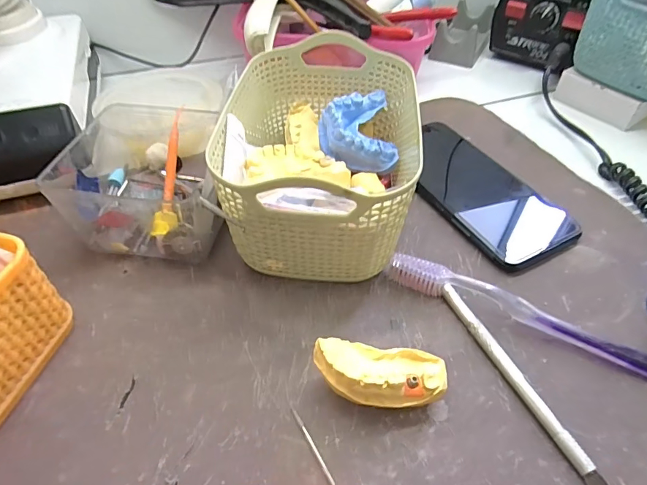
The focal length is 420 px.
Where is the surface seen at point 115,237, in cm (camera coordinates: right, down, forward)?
(-13.8, -0.4, 28.2)

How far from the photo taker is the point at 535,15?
44.4 cm

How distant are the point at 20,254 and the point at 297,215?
135 mm

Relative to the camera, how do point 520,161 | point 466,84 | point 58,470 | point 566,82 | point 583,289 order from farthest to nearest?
1. point 466,84
2. point 566,82
3. point 520,161
4. point 583,289
5. point 58,470

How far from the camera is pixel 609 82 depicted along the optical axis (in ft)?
1.274

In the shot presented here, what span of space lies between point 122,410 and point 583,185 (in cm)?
35.7

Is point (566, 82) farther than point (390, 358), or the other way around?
point (566, 82)

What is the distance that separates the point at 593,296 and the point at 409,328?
4.82 inches

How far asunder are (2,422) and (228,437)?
0.113 m

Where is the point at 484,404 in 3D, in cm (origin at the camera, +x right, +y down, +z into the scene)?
(8.4, 8.4, 22.1)

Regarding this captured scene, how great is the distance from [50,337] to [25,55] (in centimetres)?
24.7

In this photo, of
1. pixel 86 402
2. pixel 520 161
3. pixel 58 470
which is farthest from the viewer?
pixel 520 161

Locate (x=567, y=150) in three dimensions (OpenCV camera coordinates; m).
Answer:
(0.223, -0.084, 0.387)

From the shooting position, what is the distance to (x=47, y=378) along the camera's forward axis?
9.05 inches

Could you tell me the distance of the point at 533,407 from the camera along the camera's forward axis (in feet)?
0.707

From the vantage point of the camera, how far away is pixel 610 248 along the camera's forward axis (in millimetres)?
296

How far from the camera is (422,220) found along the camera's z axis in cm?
31.3

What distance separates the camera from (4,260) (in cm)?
19.9

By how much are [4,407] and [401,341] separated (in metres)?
0.208

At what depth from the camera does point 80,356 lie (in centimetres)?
23.7

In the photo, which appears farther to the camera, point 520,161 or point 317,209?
point 520,161

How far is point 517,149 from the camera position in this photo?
370mm

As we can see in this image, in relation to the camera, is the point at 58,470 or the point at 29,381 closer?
the point at 58,470
